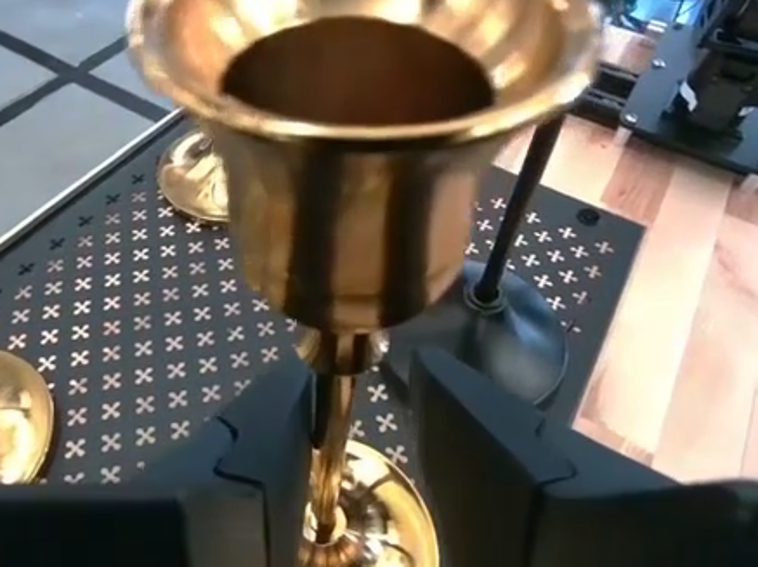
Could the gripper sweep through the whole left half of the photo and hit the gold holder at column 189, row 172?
yes
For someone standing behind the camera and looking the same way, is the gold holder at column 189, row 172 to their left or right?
left
